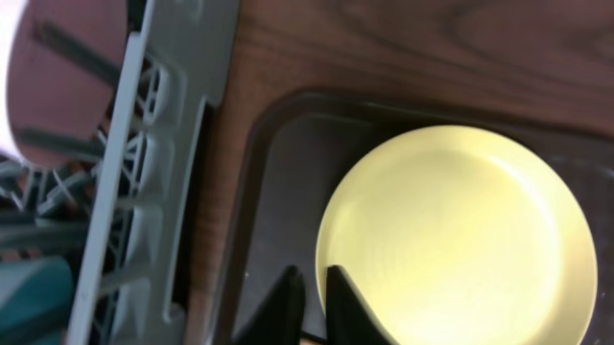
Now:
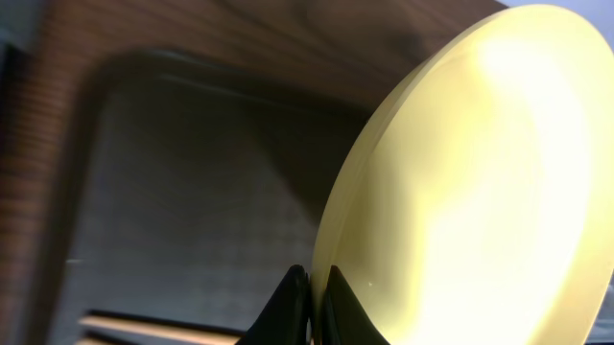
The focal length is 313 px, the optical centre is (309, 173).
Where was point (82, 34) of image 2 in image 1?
[255, 85]
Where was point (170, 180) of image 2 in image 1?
[321, 209]
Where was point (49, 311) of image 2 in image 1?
[233, 312]
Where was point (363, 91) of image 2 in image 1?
[528, 108]
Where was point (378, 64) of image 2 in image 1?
[550, 73]
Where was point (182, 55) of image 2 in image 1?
[332, 92]
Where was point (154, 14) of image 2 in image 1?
[309, 59]
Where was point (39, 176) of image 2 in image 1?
[227, 204]
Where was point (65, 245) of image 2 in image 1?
[243, 261]
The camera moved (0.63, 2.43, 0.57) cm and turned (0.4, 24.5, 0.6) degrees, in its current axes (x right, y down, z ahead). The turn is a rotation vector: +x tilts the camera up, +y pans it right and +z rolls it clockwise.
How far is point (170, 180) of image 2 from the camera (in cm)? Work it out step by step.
Same point in image 1: (321, 209)
Lens distortion: small
With the camera's turn undone = (321, 209) rotated by (-0.4, -24.5, -0.6) degrees = (181, 215)
Parallax in y = 215 - 180 = 35 px
Pixels from centre = 215 - 173 = 42 px
Depth = (focal length · move down - pixels from centre · move ahead) / parallax = (313 · 2.43 - 42 · 0.57) / 35 = (760.59 - 23.94) / 35 = 736.65 / 35 = 21.0 cm
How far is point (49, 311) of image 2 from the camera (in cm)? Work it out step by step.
Same point in image 1: (233, 312)
Lens distortion: small
With the camera's turn undone = (233, 312) rotated by (-0.4, -24.5, -0.6) degrees = (65, 349)
Parallax in y = 349 - 311 = 38 px
Pixels from centre = 349 - 173 = 176 px
Depth = (focal length · move down - pixels from centre · move ahead) / parallax = (313 · 2.43 - 176 · 0.57) / 38 = (760.59 - 100.32) / 38 = 660.27 / 38 = 17.4 cm
